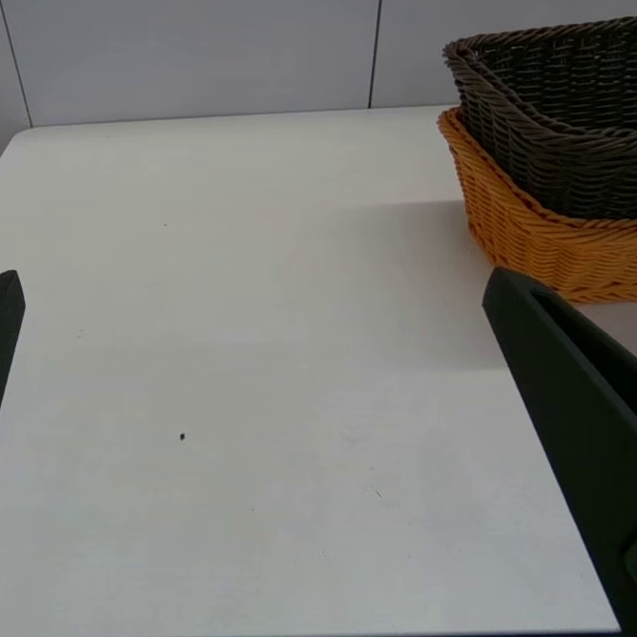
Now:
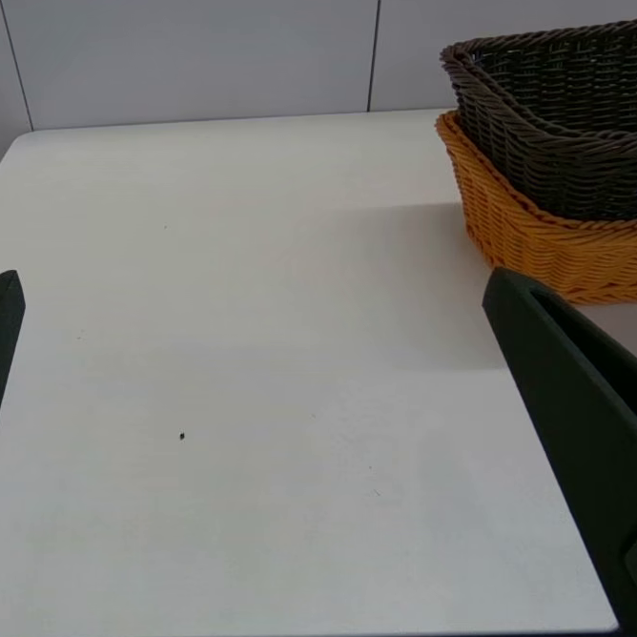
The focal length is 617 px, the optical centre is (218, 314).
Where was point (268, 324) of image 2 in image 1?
[269, 323]
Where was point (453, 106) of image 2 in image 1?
[456, 103]
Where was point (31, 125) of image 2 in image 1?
[30, 121]
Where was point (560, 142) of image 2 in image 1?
[564, 140]
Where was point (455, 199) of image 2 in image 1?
[457, 197]
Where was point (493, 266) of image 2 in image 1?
[494, 265]
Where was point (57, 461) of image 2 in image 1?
[56, 460]
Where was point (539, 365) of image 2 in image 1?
on the gripper
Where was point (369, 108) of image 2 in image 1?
[371, 104]
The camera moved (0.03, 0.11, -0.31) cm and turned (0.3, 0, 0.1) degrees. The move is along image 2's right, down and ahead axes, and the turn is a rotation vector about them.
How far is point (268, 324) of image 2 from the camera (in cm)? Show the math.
In image 1: (269, 323)
Lens distortion: small
Corrected for the turn = (269, 323) rotated by (-0.3, 0, -0.1) degrees = (269, 326)
Parallax in y = 326 − 324 = 2 px, too small to triangulate
Depth by eye ≈ 43.7 cm
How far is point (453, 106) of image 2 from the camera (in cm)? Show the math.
In image 1: (456, 103)
Lens distortion: small
Corrected for the turn = (456, 103) rotated by (-0.3, 0, -0.1) degrees = (455, 106)
Parallax in x = 455 − 453 = 2 px, too small to triangulate
Depth by eye ≈ 70.4 cm
